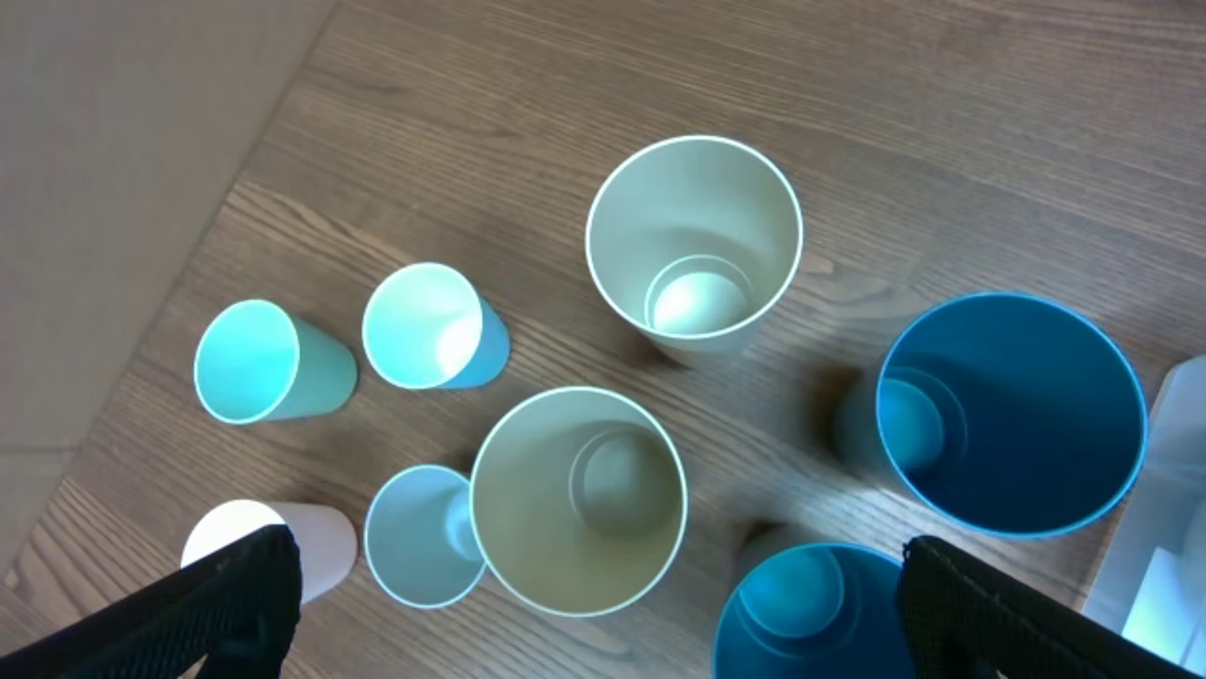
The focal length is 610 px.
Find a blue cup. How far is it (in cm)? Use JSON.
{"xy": [994, 415], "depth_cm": 30.5}
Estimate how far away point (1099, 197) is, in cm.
38.6
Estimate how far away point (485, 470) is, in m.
0.258
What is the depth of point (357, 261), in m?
0.477
